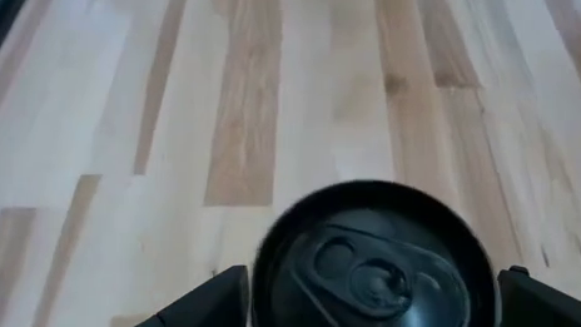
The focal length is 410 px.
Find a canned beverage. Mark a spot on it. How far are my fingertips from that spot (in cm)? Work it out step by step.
Where the fingertips would meet: pixel (377, 287), depth ≈ 10.9 cm
Canned beverage: pixel (376, 301), depth ≈ 10.0 cm
Forward = object depth - fingertip depth = 10.0 - 10.9 = -0.9 cm
Right of the fingertips ≈ -0.1 cm
Down from the fingertips ≈ 0.2 cm
Distance = √(forward² + right² + down²) = √((-0.9)² + (-0.1)² + 0.2²) = 0.9 cm
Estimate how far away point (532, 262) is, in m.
0.267
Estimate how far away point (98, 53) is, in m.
0.339
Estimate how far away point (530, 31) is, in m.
0.386
